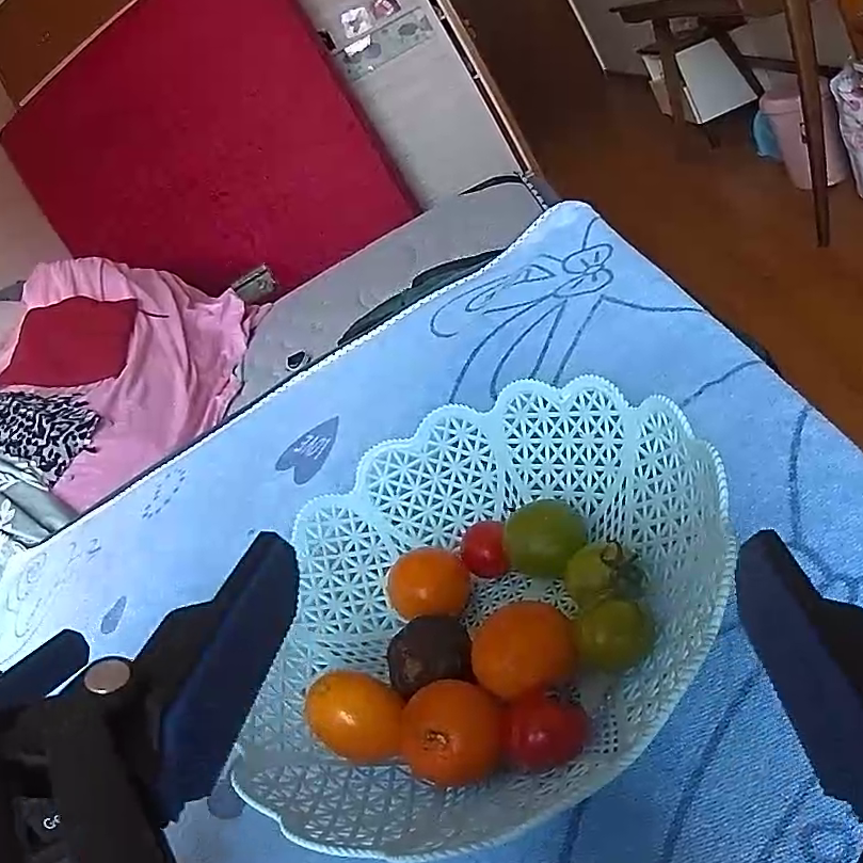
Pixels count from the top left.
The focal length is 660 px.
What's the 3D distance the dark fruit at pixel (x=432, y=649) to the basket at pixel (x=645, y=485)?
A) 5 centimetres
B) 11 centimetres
B
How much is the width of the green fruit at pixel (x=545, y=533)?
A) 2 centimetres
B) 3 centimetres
B
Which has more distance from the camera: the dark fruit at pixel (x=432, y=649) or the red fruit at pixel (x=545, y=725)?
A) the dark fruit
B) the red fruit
A
